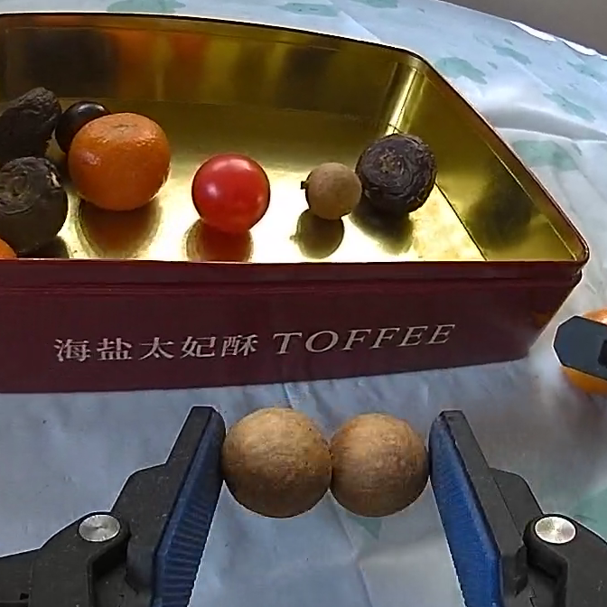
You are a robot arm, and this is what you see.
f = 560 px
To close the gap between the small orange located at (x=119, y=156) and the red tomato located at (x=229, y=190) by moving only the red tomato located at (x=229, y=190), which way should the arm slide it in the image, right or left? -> left
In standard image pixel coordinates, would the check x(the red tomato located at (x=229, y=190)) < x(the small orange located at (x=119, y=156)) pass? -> no
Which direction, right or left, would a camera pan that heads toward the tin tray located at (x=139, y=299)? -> left
